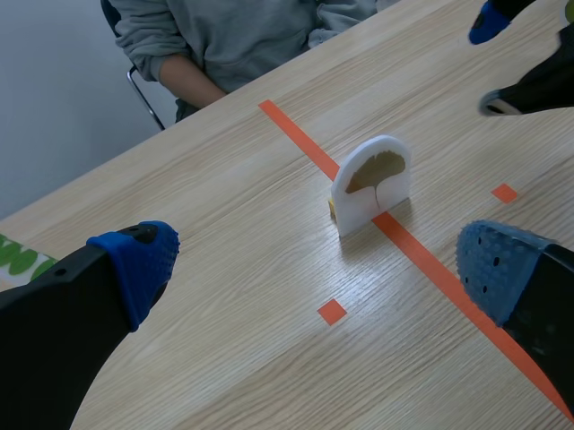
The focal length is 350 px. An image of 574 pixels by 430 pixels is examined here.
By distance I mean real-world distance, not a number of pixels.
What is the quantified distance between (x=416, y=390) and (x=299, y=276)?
141 millimetres

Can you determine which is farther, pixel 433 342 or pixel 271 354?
pixel 271 354

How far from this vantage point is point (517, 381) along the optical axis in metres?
0.26

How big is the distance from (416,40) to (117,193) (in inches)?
18.51

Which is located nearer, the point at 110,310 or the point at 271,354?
the point at 110,310

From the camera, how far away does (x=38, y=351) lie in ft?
0.21

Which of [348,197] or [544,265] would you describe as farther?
[348,197]

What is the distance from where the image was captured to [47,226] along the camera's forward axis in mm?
469

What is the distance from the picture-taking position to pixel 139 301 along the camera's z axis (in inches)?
3.58

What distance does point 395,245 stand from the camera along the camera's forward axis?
0.34 m

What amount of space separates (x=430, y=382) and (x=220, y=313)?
0.20 metres

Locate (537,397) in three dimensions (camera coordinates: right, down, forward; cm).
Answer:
(18.2, 12.9, 25.6)

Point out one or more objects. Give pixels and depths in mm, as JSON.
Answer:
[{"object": "ginkgo card", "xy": [372, 184], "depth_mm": 328}]

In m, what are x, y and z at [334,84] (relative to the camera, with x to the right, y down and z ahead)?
(0.062, -0.192, 0.491)

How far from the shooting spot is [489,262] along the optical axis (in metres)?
0.09

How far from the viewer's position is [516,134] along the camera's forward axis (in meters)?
0.38

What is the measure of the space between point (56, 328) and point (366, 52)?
1.786ft

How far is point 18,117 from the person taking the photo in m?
0.80
